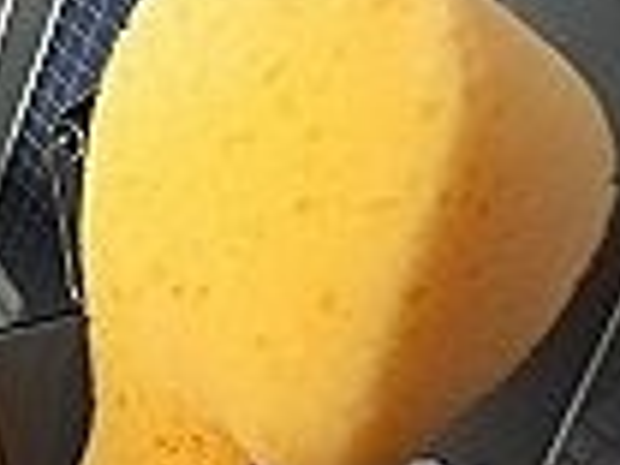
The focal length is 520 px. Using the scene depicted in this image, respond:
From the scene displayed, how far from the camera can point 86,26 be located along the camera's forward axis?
961mm

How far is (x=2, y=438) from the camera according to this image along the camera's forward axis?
165 millimetres

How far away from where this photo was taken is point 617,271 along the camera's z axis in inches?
16.08

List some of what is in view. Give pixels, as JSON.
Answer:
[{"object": "orange sponge", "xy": [330, 223]}]

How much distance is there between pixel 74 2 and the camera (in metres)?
0.965

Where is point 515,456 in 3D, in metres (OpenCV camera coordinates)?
(0.159, 0.176, 0.441)

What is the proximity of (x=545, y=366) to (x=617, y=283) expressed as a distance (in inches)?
3.08

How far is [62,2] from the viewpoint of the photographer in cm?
97.7

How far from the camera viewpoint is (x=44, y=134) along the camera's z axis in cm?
103.9

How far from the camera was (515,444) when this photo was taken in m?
0.440

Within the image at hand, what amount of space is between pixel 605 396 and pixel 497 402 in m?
0.357

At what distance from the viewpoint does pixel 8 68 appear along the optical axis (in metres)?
0.968

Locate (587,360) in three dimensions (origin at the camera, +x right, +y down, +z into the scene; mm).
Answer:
(198, 94, 418)
